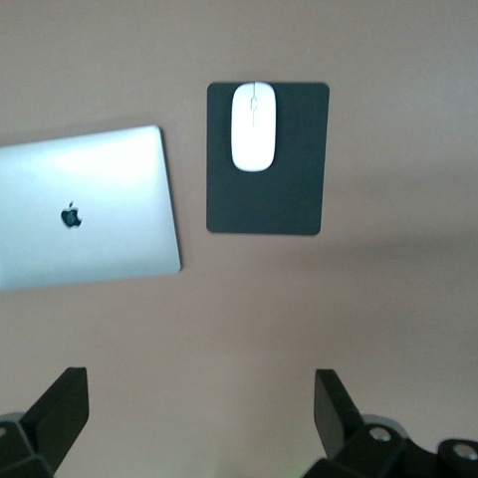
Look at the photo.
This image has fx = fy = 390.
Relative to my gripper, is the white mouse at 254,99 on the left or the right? right
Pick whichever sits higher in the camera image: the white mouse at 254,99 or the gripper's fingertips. the white mouse at 254,99
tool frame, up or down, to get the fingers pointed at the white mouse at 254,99 up
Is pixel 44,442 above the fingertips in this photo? no
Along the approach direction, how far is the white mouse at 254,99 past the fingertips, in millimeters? 361 millimeters
